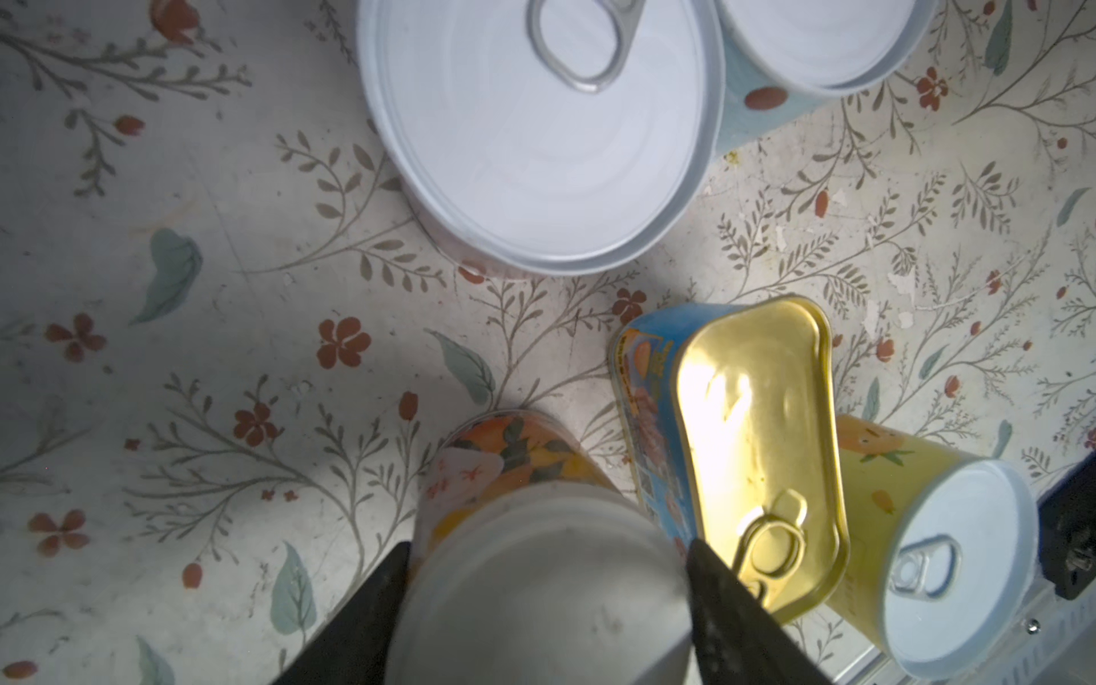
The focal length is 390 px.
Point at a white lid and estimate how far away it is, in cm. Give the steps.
Position in the image: (546, 169)
Opposite edges: (380, 131), (700, 131)
Size in pixels = 700 - 380 = 320 px
Real size ≈ 6.8 cm
Depth = focal length * real size / size in pixels = 390 * 6.8 / 320 = 8.3 cm
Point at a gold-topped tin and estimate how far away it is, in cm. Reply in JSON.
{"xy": [721, 372], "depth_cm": 11.0}
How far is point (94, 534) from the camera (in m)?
0.115
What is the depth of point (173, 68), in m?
0.107
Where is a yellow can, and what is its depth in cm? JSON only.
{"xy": [942, 512], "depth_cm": 12.6}
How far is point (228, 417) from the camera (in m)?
0.121
